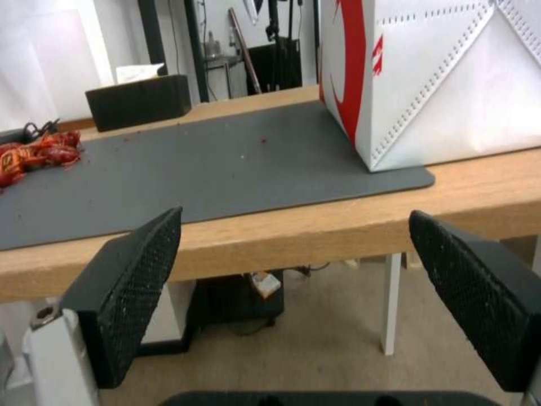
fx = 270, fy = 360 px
Find the depth of pixel [85, 300].
About 69 millimetres.

Kindly provide the distance between pixel [211, 307] and pixel [389, 354].
About 758 millimetres.

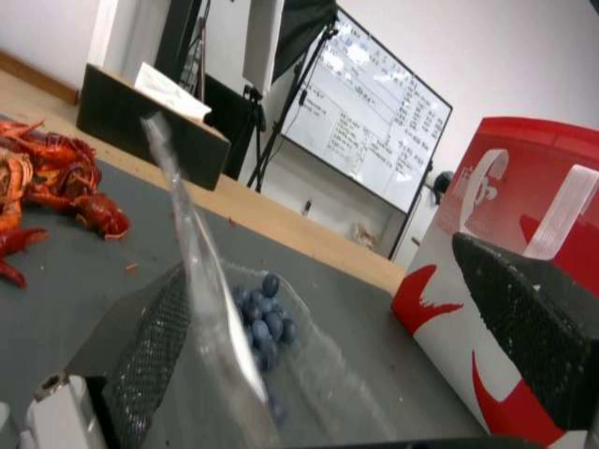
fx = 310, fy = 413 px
Find the depth of pixel [542, 45].
About 3097 millimetres.

Kindly provide the distance between pixel [327, 188] and pixel [82, 186].
About 2844 millimetres.

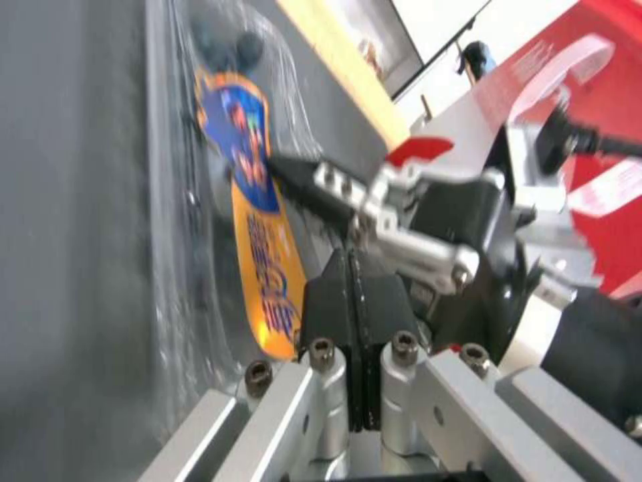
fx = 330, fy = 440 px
Find the depth of pixel [462, 106].
About 424 millimetres.

Kindly provide the distance between pixel [162, 296] and pixel [564, 28].
About 453 millimetres.

